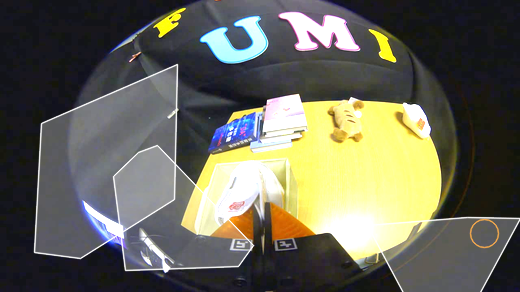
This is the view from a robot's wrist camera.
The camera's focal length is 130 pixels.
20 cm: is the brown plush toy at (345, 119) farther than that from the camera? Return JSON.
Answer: {"estimate": true}
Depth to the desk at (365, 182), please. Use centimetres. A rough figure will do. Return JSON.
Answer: {"estimate_cm": 31}
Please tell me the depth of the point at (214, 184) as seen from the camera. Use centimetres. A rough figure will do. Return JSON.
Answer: {"estimate_cm": 32}
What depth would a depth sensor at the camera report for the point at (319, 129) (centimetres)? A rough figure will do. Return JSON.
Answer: {"estimate_cm": 51}
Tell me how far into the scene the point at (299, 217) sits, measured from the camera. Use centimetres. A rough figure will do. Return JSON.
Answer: {"estimate_cm": 33}
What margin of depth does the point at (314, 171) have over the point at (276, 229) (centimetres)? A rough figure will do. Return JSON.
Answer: {"estimate_cm": 32}
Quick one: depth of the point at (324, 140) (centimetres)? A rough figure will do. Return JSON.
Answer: {"estimate_cm": 47}
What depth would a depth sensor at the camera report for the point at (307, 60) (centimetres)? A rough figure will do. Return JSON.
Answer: {"estimate_cm": 47}
